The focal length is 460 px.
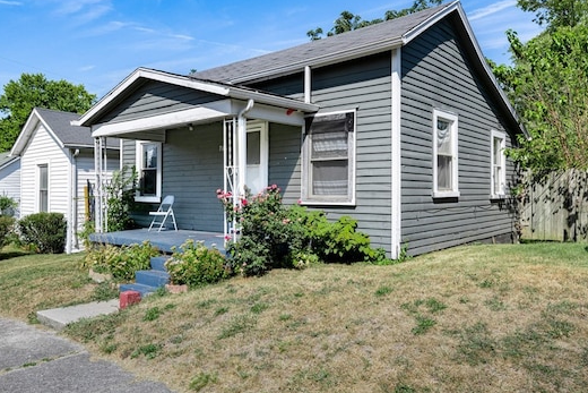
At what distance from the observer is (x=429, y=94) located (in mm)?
8902

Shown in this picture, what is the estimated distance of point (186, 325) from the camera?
5510mm

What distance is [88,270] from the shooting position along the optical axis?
9473 millimetres

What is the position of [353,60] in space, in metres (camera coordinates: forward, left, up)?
(8.37, -1.08, 2.47)

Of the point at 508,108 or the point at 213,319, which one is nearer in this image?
the point at 213,319

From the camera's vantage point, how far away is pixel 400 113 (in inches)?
311

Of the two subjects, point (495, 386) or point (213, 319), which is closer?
point (495, 386)

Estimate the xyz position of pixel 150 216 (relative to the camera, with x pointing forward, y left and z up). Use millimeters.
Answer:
(11863, 3663, -519)

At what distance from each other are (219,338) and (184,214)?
6537mm

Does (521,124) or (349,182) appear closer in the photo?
(349,182)

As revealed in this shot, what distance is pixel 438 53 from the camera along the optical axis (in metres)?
9.29

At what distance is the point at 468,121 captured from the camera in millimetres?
10403

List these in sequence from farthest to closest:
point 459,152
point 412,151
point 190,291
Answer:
point 459,152 → point 412,151 → point 190,291

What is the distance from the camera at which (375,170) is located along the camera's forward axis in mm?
8039

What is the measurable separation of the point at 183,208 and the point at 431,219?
5.82 m

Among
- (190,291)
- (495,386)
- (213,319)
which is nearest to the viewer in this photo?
(495,386)

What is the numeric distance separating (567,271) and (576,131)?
7269 millimetres

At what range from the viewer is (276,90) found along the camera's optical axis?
9656 mm

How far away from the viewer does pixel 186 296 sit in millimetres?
6632

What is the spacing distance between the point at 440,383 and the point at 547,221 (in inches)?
371

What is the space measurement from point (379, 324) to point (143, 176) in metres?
9.07

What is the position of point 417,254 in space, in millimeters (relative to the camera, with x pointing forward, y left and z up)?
(8395, -2254, -1047)

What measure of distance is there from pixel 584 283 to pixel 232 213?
4.94 metres
